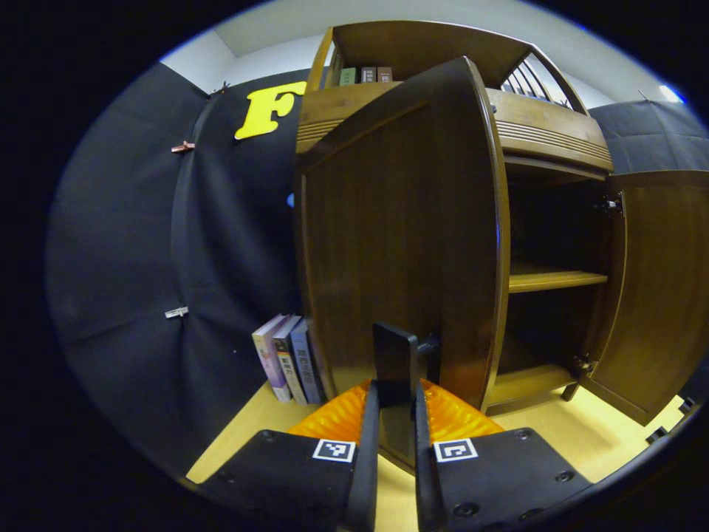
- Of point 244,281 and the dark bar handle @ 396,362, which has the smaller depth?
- The dark bar handle @ 396,362
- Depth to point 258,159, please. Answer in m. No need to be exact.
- About 0.73 meters
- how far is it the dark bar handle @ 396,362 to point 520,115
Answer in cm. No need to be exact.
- About 43 centimeters
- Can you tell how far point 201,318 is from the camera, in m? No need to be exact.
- About 0.80 meters
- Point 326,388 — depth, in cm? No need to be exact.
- About 37 centimeters
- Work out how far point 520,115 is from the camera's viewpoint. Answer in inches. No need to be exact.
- About 9 inches
